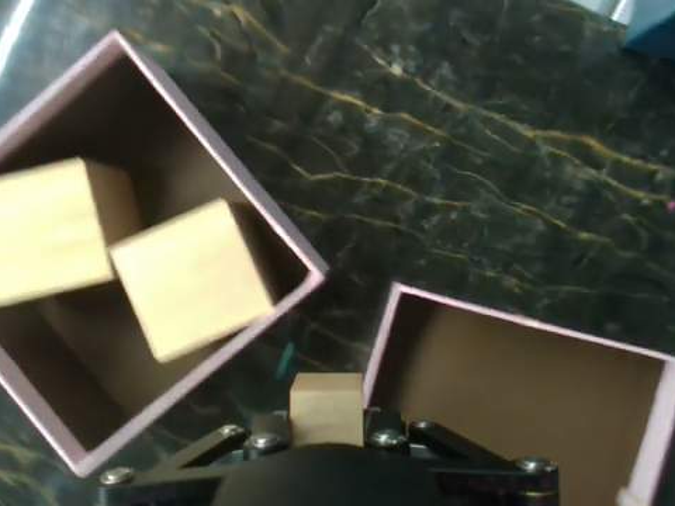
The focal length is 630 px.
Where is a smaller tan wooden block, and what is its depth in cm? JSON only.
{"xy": [184, 264], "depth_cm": 29.9}
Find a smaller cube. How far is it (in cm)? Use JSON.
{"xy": [49, 211], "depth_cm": 30.0}
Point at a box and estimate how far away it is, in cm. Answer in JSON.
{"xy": [59, 346], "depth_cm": 35.1}
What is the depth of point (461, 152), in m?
0.354
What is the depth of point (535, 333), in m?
0.354
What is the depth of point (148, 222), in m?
0.358
